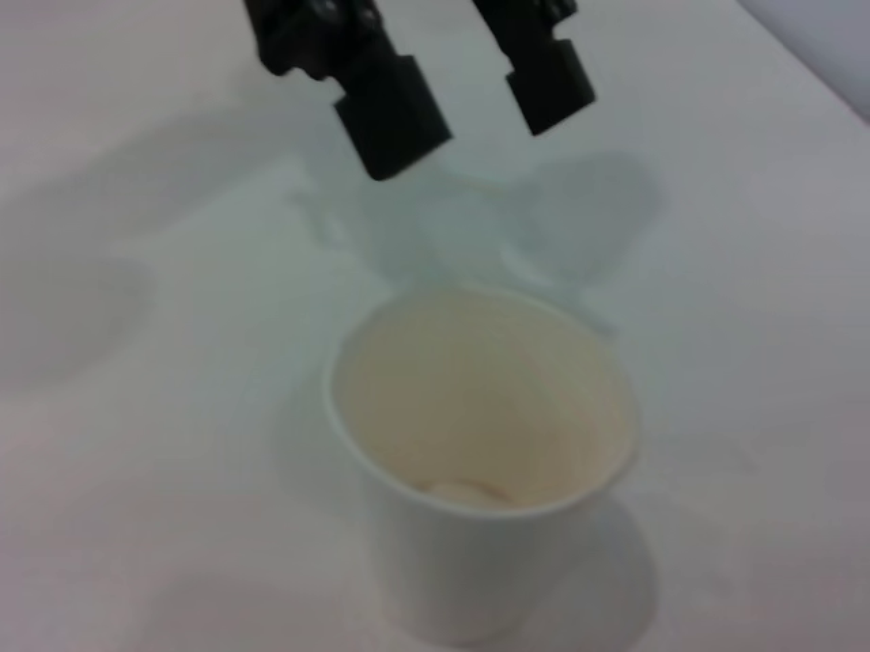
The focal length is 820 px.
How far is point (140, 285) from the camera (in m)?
0.337
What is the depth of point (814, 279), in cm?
36.6
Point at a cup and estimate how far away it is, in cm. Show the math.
Location: (481, 410)
Opposite edges: (446, 289), (537, 600)
Size in pixels = sqrt((537 - 446)^2 + (600 - 289)^2) = 324 px
Physical size ≈ 9.8 cm
Depth = focal length * physical size / size in pixels = 820 * 9.8 / 324 = 24.8 cm
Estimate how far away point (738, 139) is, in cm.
44.2
